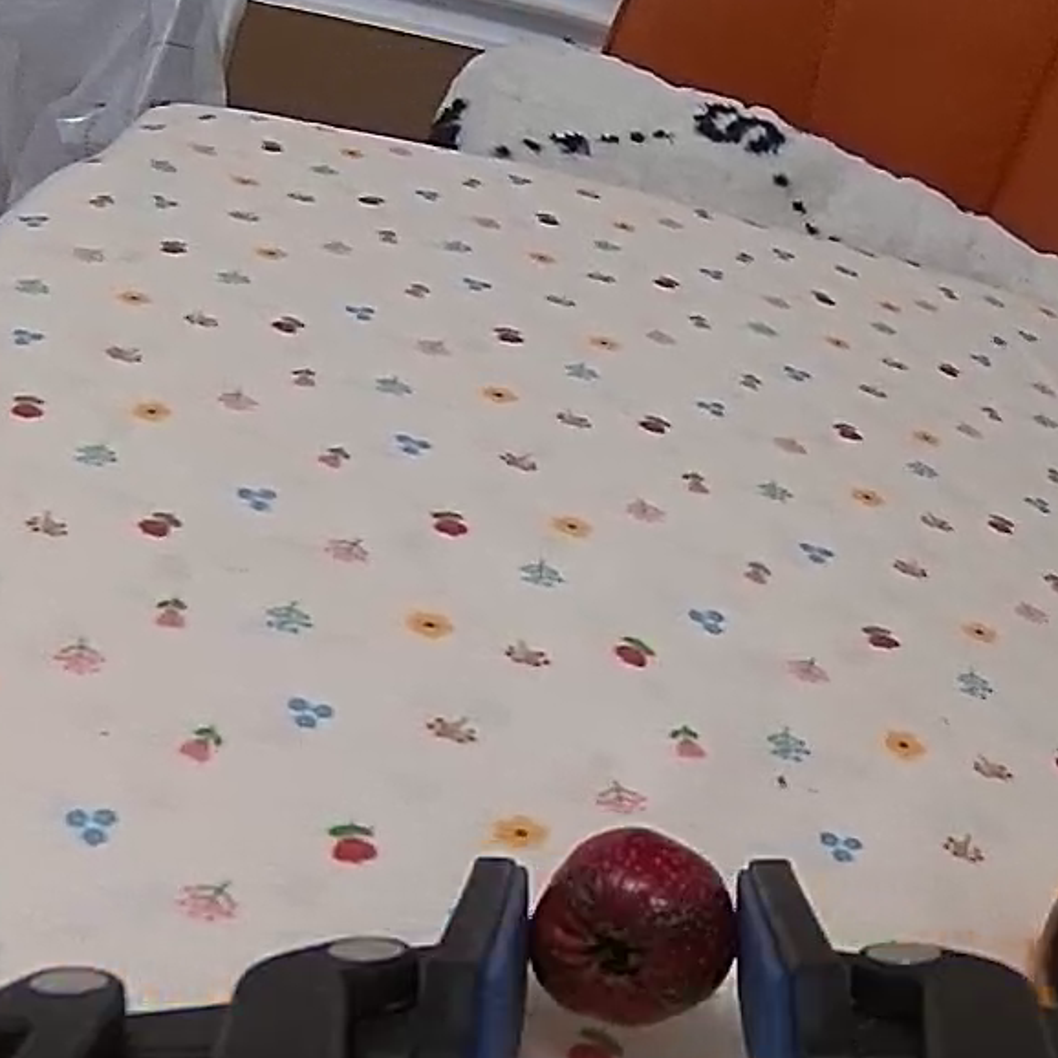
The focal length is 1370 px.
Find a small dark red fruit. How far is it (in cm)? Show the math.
Location: (634, 950)
Edge pixels: (632, 828), (632, 1025)
Span in the image = 1025 - 828 = 197 px
Physical span ≈ 2.3 cm
Depth = focal length · physical span / span in the image = 1370 · 2.3 / 197 = 16.0 cm
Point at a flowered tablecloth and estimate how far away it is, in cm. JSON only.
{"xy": [654, 518], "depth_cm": 28.3}
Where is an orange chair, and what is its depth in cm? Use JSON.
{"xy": [1040, 77], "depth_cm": 77.0}
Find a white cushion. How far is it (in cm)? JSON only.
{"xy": [837, 191], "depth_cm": 70.5}
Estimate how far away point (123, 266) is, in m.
0.308
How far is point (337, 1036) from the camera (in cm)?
9.0
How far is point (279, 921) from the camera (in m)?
0.175
